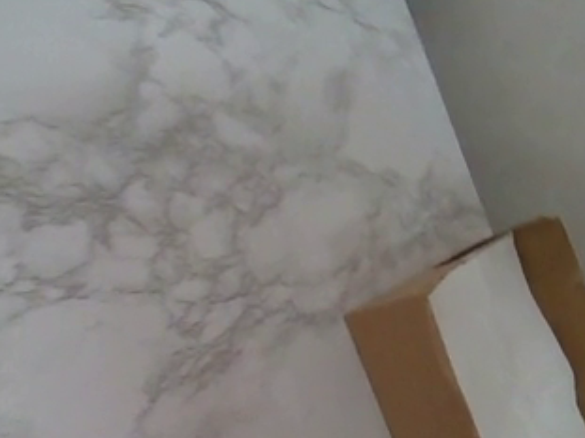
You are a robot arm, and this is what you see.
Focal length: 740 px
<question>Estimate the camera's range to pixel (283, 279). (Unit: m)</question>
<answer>about 0.418 metres</answer>
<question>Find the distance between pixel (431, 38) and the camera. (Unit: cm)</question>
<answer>about 71.3 centimetres</answer>
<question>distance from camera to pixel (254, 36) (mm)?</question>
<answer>about 474 millimetres</answer>
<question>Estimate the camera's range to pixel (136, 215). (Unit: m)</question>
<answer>about 0.354 metres</answer>
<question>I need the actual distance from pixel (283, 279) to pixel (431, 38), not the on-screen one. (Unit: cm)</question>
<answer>about 37.6 centimetres</answer>
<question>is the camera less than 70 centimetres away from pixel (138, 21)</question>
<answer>yes</answer>
